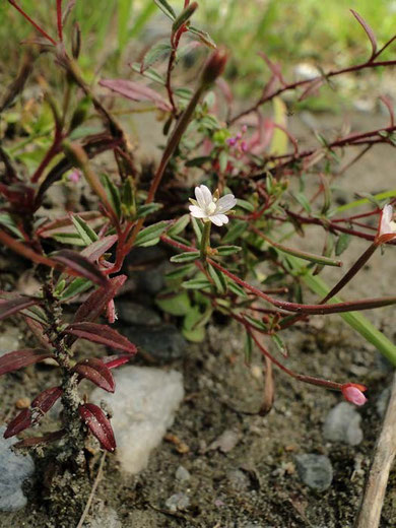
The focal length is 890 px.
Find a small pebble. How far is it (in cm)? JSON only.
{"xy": [315, 471], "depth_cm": 22.8}
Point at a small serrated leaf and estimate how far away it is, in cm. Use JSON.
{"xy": [99, 424], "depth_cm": 19.7}
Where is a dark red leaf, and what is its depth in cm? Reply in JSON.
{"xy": [101, 335], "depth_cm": 18.5}
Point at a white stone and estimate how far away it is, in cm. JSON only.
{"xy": [141, 411], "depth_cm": 23.8}
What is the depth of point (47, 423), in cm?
22.5
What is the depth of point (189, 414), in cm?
24.8
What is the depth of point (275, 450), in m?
0.24
